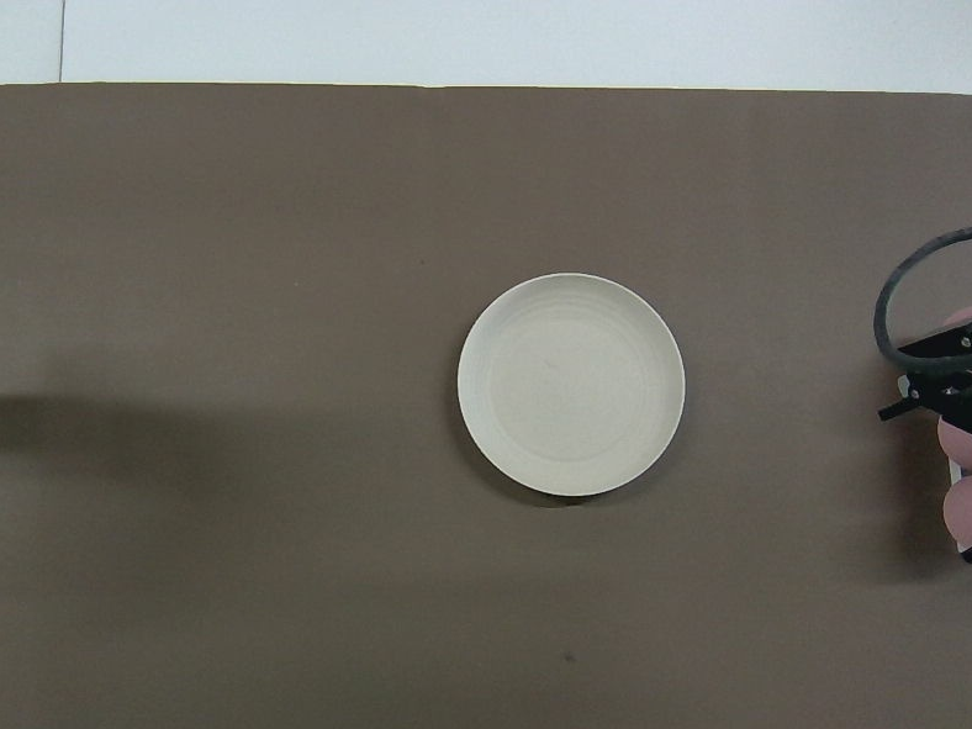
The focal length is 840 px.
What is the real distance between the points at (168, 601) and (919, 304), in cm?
82.8
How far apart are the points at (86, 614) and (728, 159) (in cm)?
80.9
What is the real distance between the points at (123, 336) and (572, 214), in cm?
48.5
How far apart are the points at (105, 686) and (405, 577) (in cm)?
31.3
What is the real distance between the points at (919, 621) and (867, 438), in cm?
18.8
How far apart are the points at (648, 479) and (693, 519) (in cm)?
6.1
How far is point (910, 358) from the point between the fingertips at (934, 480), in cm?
8.8
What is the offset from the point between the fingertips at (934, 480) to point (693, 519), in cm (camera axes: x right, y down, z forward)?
-2.3, 5.5, 35.4
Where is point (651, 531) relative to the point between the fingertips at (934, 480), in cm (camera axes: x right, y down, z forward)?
-6.5, 6.6, 35.2
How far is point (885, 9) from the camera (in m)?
0.92
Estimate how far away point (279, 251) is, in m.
0.88
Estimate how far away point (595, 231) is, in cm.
88.6
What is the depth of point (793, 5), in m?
0.92
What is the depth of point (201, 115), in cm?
89.2
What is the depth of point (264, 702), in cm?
83.2
